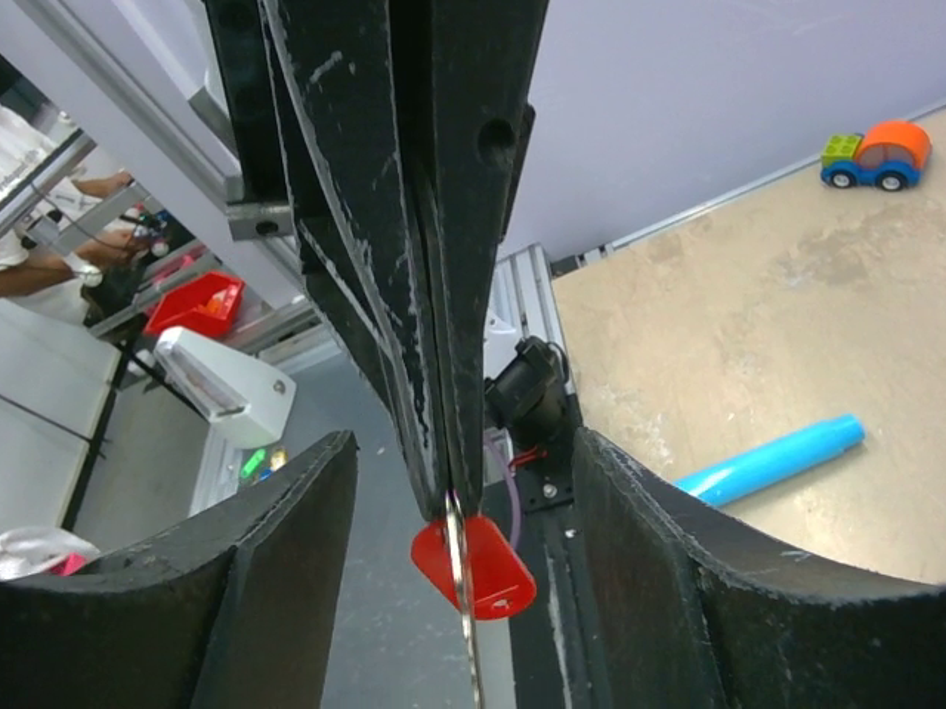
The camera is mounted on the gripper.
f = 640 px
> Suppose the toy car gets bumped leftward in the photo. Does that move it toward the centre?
Yes
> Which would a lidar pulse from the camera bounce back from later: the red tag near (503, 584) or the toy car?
The toy car
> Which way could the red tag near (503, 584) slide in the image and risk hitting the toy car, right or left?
Right
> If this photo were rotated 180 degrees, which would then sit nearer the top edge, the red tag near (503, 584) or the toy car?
The red tag
